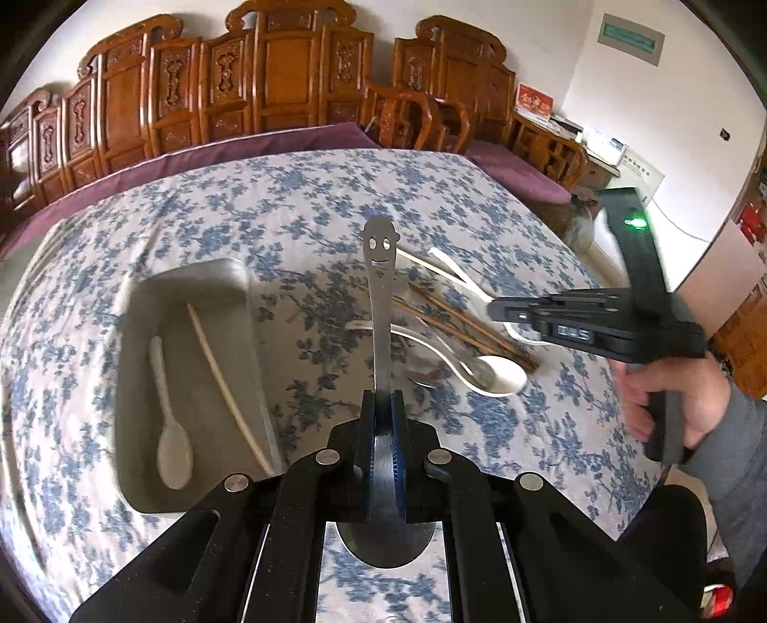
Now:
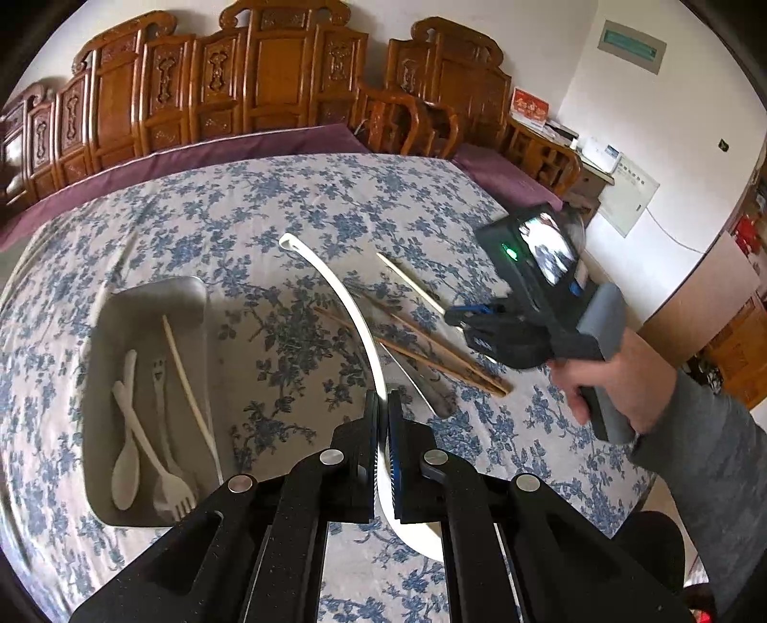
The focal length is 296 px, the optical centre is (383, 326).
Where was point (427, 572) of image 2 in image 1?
hidden
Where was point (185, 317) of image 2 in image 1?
[224, 298]
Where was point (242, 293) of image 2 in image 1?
[277, 278]
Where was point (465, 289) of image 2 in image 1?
[490, 273]
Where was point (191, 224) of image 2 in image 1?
[216, 215]
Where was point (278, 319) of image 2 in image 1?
[315, 301]
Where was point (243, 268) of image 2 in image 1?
[275, 254]
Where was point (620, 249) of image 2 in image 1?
hidden
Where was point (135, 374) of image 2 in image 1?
[163, 361]
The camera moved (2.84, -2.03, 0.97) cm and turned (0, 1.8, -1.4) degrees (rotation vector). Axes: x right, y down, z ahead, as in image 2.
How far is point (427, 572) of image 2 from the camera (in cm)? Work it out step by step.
Same point in image 1: hidden, so can't triangulate
Depth by eye ≈ 16.9 cm
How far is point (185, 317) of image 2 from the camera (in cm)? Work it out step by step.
Same point in image 1: (224, 298)
Lens distortion: too large to triangulate
Depth by eye ≈ 25.1 cm
